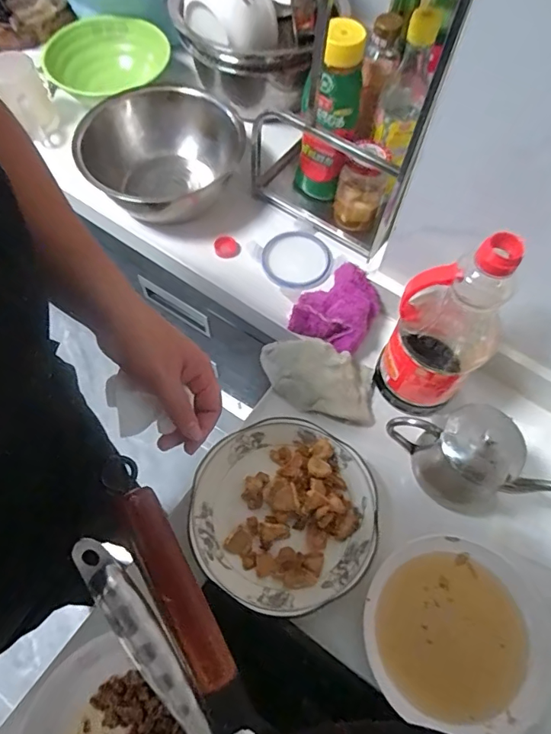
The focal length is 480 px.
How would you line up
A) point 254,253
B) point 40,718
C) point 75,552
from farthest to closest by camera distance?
point 254,253 > point 40,718 > point 75,552

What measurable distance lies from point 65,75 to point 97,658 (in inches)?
36.00

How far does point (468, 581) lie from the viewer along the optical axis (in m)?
0.50

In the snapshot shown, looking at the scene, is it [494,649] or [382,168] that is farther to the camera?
[382,168]

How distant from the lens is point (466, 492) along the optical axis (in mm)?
480

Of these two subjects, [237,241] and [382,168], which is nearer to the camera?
[382,168]

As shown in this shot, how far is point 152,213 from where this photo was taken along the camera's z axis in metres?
0.69

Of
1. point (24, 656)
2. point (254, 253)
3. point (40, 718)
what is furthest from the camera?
point (24, 656)

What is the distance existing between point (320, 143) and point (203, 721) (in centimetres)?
65.6

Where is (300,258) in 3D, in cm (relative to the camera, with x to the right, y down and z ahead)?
(3.8, -16.5, 73.0)

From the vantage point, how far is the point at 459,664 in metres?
0.47

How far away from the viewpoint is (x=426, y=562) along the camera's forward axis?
51.0 cm

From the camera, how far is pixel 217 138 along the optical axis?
0.75m

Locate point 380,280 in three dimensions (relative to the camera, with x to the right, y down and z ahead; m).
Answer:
(0.137, -0.114, 0.629)

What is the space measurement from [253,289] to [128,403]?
0.33 metres

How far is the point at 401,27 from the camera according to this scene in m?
0.59

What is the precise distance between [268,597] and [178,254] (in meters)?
0.48

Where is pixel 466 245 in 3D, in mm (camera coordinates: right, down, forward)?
(202, -128, 511)

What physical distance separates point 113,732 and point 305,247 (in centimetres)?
62.8

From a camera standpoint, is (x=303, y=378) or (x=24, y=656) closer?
(x=303, y=378)

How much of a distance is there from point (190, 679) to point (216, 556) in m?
0.19

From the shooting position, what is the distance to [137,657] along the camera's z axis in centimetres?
29.4

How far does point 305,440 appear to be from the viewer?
55.4 cm
